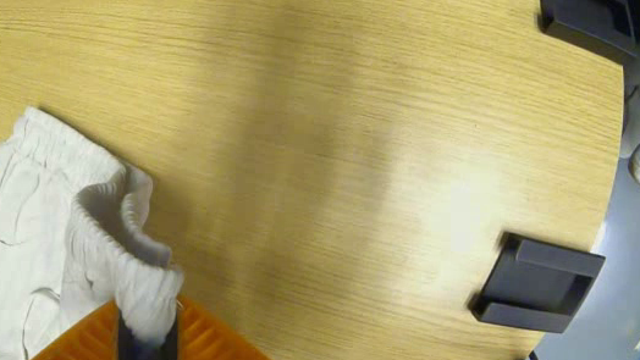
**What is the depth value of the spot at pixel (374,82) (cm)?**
About 22.4 cm.

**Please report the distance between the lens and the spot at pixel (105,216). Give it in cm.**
About 13.8 cm.

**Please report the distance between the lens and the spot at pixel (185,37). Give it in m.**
About 0.235 m.

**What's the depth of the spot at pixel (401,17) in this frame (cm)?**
About 22.4 cm.

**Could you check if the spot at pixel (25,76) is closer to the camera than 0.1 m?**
No.

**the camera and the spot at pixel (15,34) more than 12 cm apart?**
Yes.

